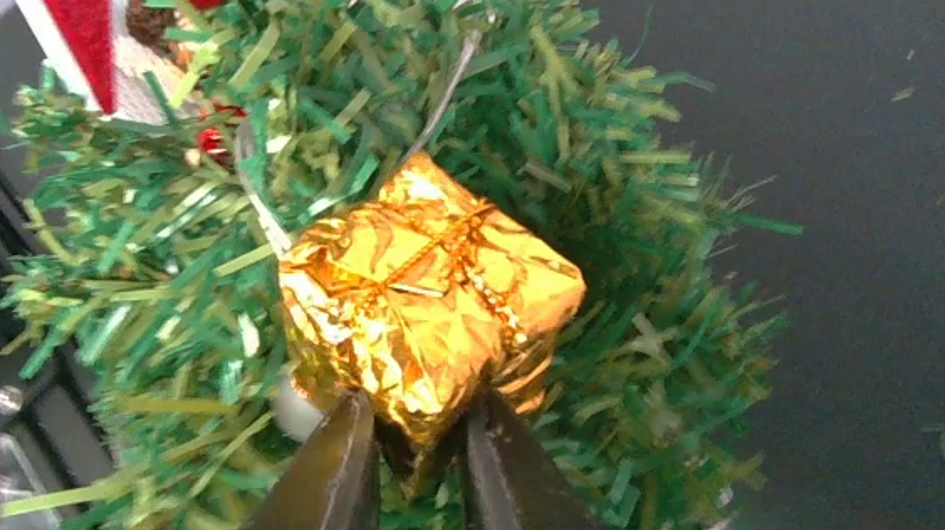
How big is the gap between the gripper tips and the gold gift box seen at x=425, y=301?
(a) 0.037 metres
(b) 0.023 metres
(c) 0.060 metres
(b)
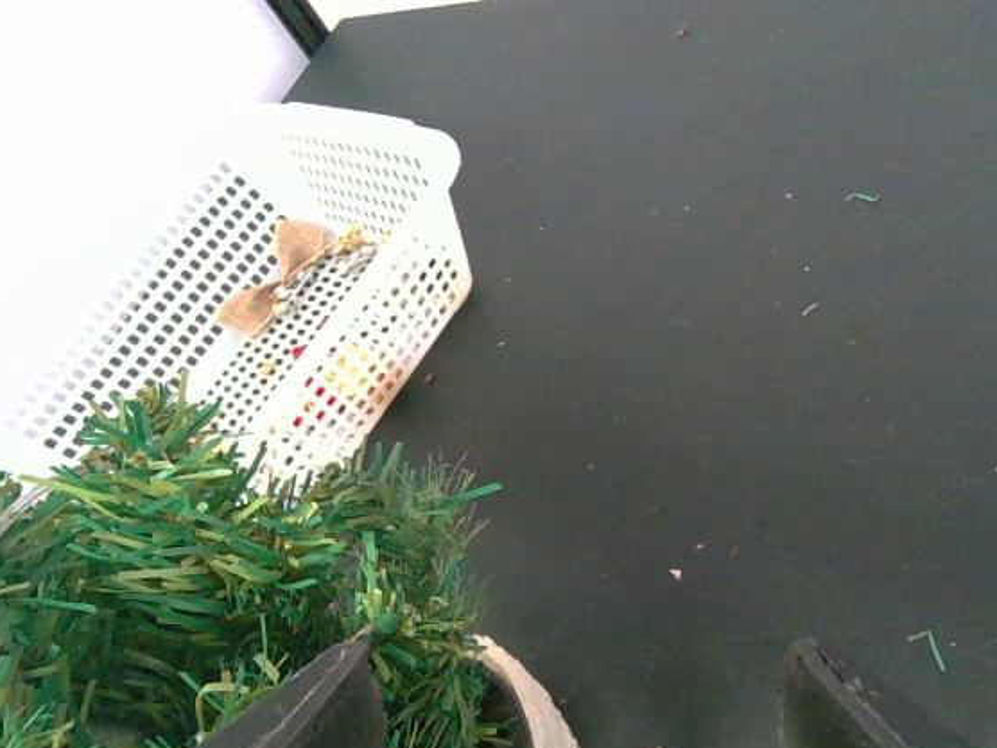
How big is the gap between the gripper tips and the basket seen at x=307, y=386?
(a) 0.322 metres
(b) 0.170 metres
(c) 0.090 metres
(a)
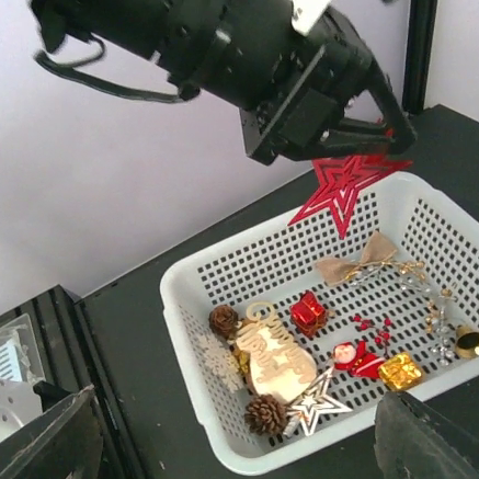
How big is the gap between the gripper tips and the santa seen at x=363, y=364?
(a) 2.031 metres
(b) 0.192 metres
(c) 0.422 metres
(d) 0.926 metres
(c)
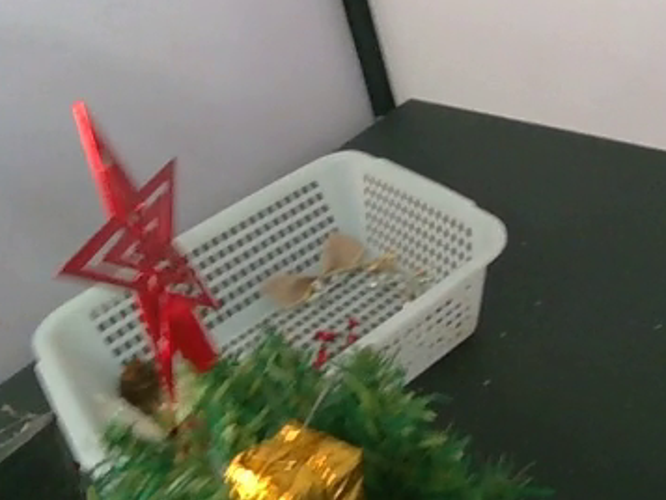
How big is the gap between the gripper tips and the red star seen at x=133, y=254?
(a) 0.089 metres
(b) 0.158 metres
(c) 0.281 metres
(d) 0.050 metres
(b)
